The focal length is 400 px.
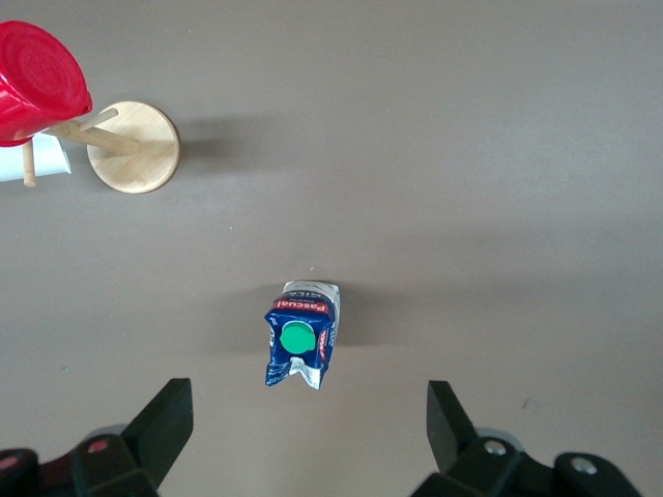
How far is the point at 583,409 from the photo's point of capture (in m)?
0.611

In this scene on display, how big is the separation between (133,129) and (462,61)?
46.3 cm

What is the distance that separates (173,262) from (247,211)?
0.434 ft

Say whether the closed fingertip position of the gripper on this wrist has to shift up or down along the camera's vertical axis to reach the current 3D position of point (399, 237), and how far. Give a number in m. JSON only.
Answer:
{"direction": "up", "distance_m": 0.084}

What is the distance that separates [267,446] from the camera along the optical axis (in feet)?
2.037

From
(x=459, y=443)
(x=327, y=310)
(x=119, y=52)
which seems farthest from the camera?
(x=119, y=52)

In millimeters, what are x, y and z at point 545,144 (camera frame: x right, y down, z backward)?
(297, -153, -562)

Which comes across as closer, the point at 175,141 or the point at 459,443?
the point at 459,443

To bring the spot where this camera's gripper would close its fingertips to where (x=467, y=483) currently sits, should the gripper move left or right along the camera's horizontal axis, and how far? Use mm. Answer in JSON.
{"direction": "right", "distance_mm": 39}

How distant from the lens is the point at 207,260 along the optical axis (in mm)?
584

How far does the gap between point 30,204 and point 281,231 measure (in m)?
0.364

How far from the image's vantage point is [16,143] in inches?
12.41

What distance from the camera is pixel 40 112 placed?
11.00 inches

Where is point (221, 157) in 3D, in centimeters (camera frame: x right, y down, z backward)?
(-16.0, -13.4, -56.6)

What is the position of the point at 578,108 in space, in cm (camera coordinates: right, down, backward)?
(34.1, -20.2, -55.6)

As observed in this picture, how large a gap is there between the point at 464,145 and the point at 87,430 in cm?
71.1

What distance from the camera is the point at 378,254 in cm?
58.2

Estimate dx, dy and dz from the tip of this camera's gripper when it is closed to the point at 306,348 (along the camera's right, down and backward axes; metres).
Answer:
(-0.018, 0.032, -0.234)

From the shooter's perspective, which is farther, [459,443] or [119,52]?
[119,52]

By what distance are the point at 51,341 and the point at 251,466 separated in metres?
0.359

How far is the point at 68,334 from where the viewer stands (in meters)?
0.598

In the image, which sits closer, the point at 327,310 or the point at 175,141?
the point at 327,310

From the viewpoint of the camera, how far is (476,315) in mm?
593

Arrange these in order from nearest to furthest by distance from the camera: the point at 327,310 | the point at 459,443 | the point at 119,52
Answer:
the point at 459,443 < the point at 327,310 < the point at 119,52

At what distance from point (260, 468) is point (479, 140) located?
594 millimetres

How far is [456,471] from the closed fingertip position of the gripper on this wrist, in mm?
82

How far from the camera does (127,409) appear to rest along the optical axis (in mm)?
613
